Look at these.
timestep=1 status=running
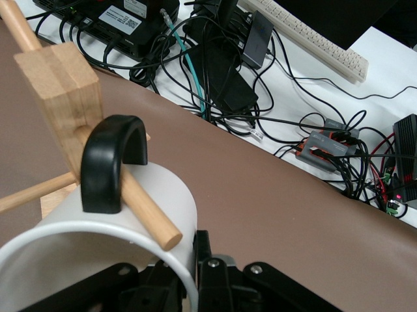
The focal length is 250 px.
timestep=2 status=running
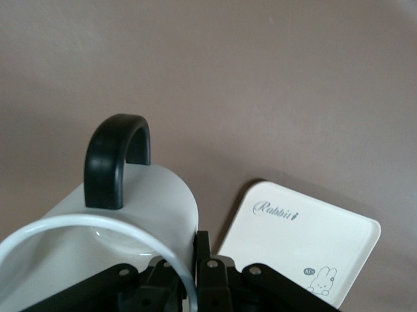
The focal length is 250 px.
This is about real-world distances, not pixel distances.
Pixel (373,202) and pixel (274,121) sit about 26.7 cm from each other.
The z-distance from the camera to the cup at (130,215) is 10.6 cm.
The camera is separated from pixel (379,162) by 45.2 cm.
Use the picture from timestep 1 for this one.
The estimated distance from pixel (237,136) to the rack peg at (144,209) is 46.1 cm.
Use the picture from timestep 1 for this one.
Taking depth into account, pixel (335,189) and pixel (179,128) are 36.9 cm apart.
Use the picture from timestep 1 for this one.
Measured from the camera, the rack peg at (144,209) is 10.7 cm away.
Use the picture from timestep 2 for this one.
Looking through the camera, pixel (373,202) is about 47.3 cm away.
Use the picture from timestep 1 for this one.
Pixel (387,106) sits 74.1 cm from the camera.
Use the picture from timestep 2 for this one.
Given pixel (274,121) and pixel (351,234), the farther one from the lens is pixel (351,234).
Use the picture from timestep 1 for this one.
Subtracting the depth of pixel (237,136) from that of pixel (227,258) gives -41.9 cm.
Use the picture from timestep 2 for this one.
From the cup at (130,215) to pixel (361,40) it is 43.6 cm.
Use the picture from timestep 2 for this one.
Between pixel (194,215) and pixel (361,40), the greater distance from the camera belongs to pixel (361,40).
